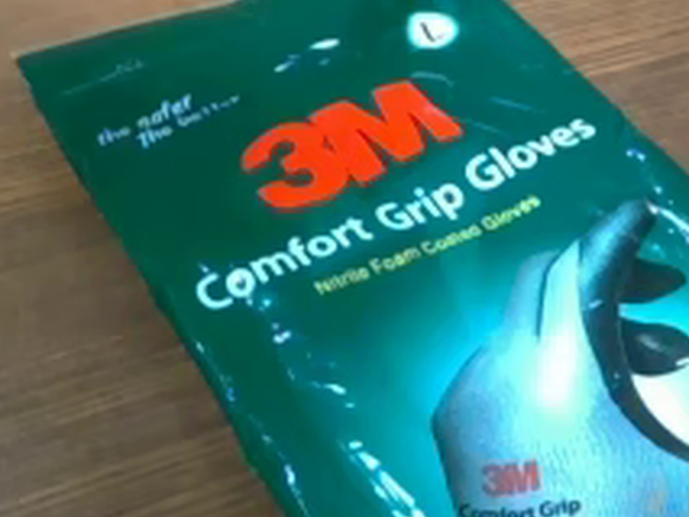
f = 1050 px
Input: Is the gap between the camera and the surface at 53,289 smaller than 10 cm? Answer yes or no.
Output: No.
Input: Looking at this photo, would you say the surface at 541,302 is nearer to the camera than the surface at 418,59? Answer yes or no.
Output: Yes.
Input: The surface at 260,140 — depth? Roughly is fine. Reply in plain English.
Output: Somewhere near 28 cm.
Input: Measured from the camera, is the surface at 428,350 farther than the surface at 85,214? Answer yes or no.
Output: No.
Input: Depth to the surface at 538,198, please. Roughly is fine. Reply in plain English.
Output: I'd estimate 27 cm.
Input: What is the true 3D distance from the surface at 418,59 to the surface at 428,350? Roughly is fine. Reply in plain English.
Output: 10 cm
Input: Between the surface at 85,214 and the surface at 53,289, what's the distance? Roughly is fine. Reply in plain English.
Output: That's roughly 3 cm.
